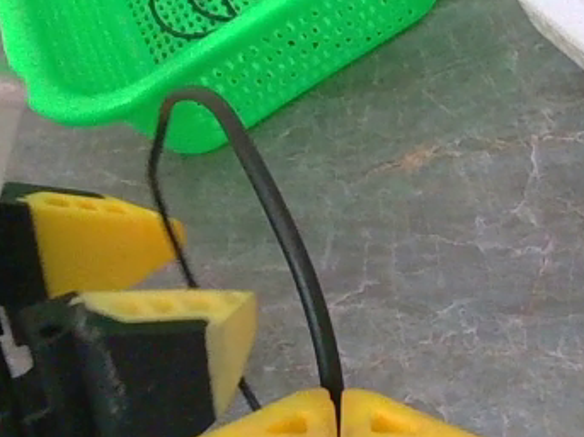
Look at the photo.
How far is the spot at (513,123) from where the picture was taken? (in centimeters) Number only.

33.5

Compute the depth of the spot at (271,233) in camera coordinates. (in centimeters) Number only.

36.2

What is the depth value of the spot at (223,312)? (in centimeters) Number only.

21.0

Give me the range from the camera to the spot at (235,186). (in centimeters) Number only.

38.6

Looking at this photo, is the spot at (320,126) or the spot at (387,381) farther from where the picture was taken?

spot at (320,126)

